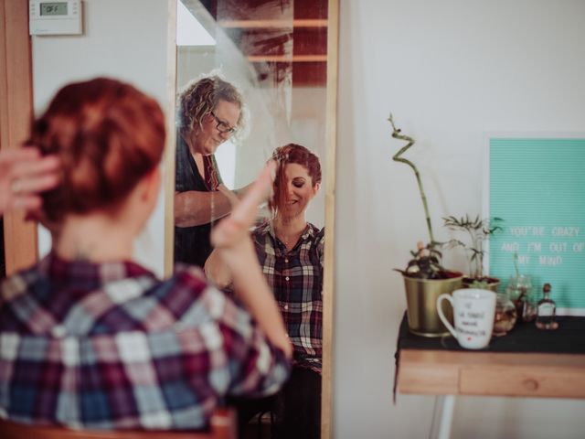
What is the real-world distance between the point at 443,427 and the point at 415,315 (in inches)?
11.4

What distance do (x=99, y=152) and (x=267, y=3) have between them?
3.58 ft

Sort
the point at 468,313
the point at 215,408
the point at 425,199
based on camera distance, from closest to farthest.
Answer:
the point at 215,408, the point at 468,313, the point at 425,199

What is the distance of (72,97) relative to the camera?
869 millimetres

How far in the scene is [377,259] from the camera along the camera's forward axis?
184cm

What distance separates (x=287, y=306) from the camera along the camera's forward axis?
71.5 inches

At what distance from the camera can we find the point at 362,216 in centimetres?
183

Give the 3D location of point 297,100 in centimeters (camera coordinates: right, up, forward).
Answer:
(2, 37, 175)

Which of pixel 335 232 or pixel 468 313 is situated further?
pixel 335 232

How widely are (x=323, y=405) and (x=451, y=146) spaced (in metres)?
0.91

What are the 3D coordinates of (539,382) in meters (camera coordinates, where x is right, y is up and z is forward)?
(0.59, -0.39, 1.35)

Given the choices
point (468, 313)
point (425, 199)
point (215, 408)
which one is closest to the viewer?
point (215, 408)

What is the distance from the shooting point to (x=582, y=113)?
5.68 ft

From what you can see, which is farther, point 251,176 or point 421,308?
point 251,176

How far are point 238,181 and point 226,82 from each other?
31cm

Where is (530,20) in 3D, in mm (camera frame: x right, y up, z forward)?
(726, 606, 1728)

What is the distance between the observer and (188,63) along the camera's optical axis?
1829mm

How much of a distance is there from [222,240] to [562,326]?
1.15m

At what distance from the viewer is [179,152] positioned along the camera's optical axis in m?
1.86

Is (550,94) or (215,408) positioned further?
(550,94)

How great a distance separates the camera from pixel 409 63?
1769 mm

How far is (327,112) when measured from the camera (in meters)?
1.74

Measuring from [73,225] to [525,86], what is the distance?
142cm
